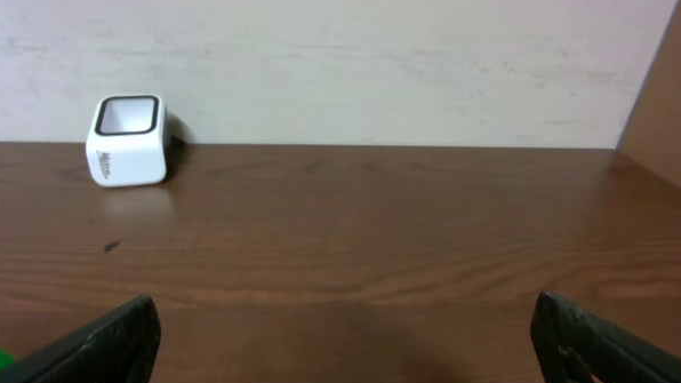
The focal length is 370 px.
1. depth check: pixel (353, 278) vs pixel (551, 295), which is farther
pixel (353, 278)
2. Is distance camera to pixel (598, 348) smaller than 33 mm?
No.
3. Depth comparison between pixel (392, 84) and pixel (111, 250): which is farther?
pixel (392, 84)
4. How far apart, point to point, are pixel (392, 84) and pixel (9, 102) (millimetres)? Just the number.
580
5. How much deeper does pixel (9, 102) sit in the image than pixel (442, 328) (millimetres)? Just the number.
253
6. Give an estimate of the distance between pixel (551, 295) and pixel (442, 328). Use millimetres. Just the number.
228
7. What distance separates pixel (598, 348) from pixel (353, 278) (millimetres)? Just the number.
280
